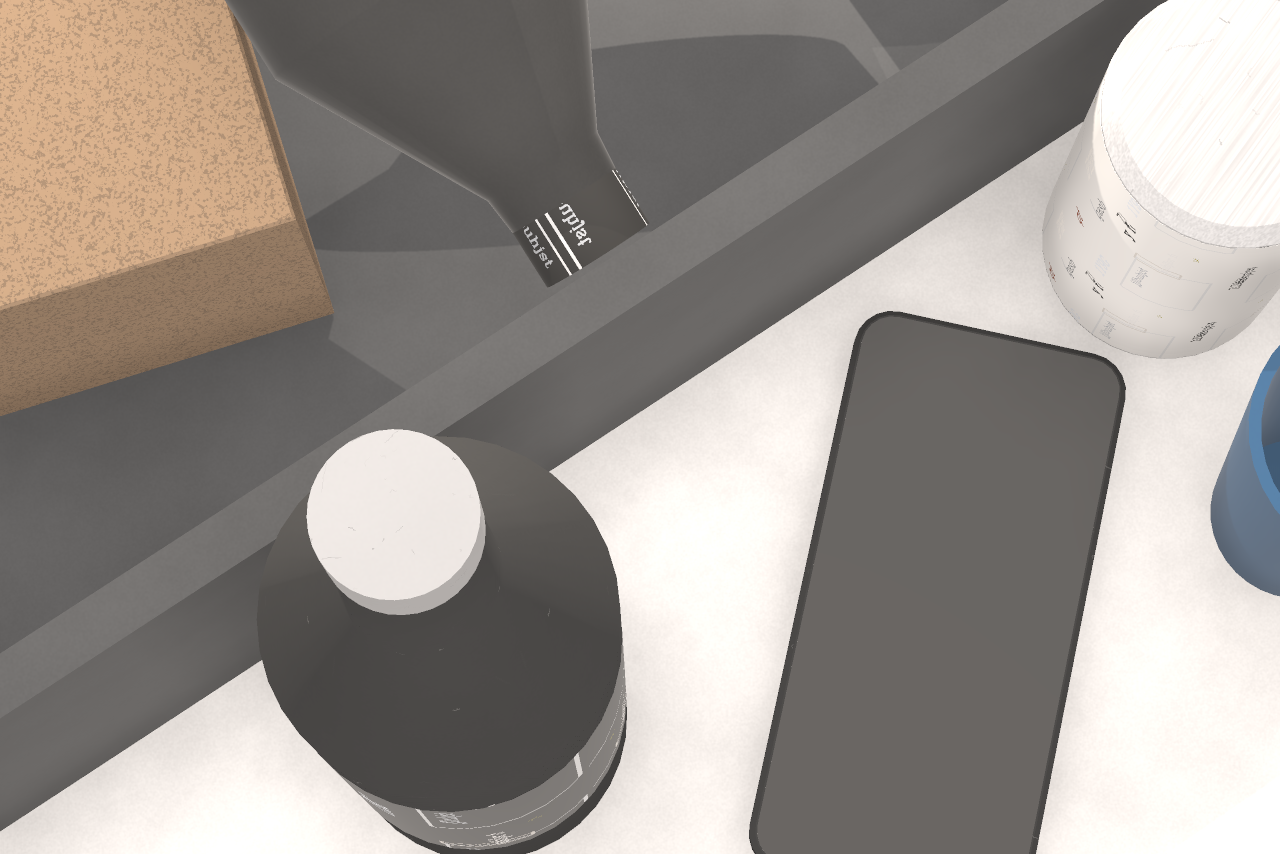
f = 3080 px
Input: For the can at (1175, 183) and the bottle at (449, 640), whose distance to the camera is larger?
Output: the can
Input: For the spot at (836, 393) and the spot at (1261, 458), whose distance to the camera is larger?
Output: the spot at (836, 393)
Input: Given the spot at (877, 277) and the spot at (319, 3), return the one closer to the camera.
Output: the spot at (319, 3)
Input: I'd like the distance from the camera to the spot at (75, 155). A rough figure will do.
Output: 76 cm
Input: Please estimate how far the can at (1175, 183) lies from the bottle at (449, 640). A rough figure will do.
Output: 24 cm
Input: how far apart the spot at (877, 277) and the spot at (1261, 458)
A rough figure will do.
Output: 15 cm
